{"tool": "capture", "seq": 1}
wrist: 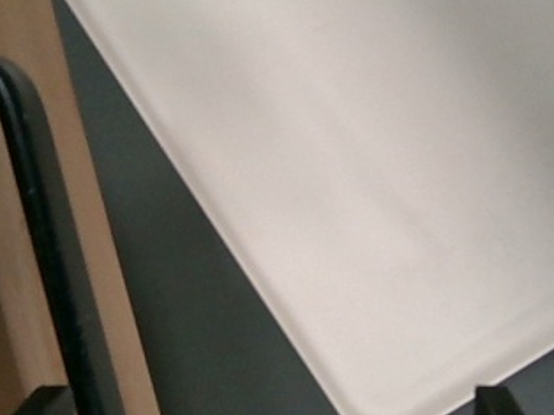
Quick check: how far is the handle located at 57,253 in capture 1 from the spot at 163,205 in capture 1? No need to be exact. 28cm
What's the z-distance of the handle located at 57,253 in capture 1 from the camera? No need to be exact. Depth: 17cm.
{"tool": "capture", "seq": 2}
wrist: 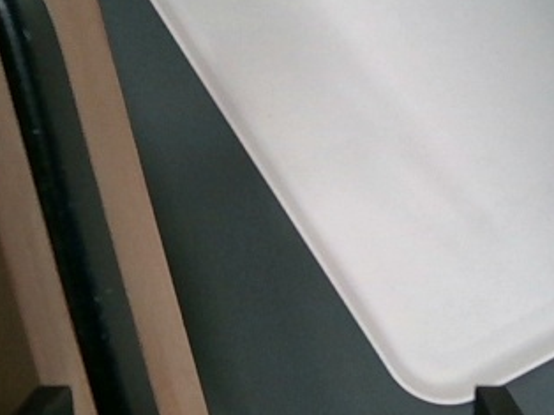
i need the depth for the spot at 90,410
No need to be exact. It's roughly 17cm from the lens.
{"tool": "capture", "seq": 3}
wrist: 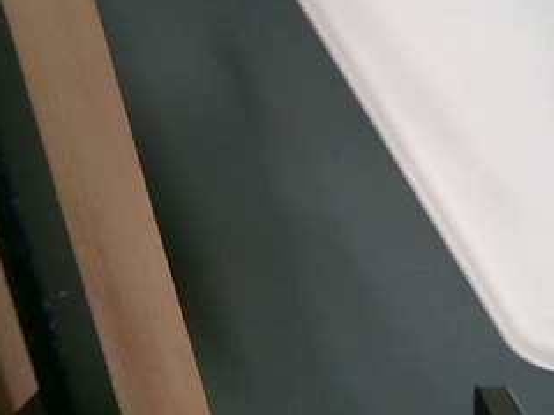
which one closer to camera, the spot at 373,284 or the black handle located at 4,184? That's the black handle located at 4,184.
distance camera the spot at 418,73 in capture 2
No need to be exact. Roughly 37cm from the viewpoint.
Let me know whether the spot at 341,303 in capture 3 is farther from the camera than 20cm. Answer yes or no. Yes
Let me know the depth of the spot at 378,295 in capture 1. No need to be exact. I'd say 42cm.
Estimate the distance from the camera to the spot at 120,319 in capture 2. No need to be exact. About 14cm from the camera.
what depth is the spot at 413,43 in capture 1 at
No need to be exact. The spot at 413,43 in capture 1 sits about 40cm away.
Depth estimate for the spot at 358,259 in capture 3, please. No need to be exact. Close to 39cm.
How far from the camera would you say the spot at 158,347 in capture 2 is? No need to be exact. I'd say 22cm.
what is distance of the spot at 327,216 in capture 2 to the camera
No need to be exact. The depth is 39cm.
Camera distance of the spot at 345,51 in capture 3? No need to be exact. That's 36cm.
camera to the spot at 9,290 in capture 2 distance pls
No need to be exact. Approximately 16cm.
